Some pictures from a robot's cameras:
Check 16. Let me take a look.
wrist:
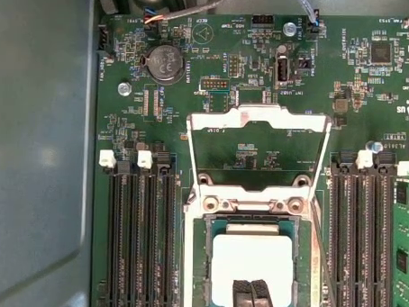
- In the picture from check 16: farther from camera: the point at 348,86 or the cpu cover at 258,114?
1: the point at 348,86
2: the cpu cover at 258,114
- 1
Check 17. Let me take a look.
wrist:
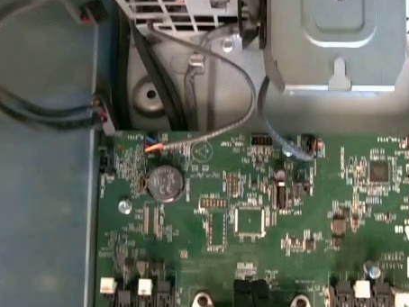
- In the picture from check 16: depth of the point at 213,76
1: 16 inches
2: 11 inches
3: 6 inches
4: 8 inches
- 4
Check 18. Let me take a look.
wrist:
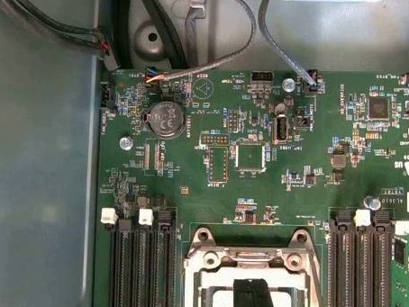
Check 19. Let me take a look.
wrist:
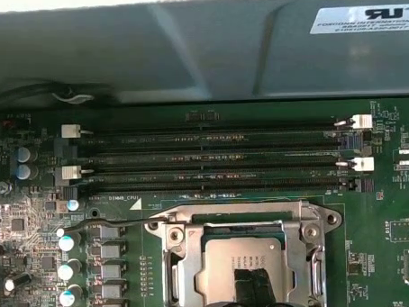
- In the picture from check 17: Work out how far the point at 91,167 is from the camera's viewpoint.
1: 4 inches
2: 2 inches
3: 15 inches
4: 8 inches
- 4
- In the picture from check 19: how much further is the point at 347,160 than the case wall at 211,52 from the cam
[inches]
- 3 inches
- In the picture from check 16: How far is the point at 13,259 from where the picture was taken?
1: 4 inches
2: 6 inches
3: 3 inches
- 2
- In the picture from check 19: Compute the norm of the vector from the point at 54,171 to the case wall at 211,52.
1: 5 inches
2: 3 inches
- 1
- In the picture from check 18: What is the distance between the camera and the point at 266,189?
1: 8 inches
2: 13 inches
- 1
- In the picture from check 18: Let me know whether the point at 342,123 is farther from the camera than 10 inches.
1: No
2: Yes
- 1
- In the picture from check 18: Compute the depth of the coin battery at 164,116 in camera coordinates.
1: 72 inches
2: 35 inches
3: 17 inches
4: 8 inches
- 4
